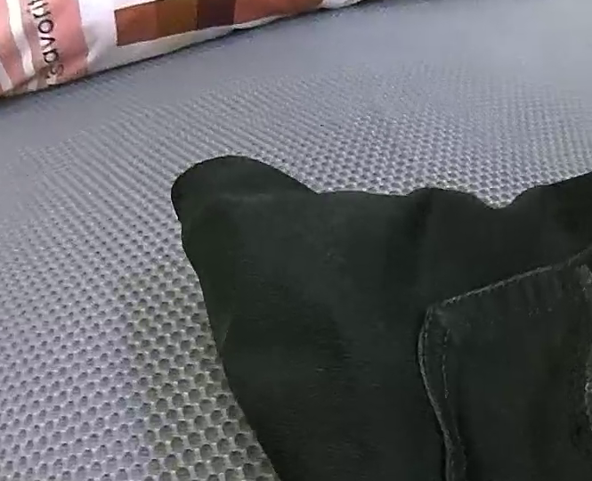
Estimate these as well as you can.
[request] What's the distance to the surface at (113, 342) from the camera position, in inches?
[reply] 7.7 inches
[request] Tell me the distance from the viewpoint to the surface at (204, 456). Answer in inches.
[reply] 6.3 inches
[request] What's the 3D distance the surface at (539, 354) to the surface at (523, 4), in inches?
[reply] 18.0 inches
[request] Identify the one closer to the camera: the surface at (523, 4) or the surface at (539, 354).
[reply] the surface at (539, 354)
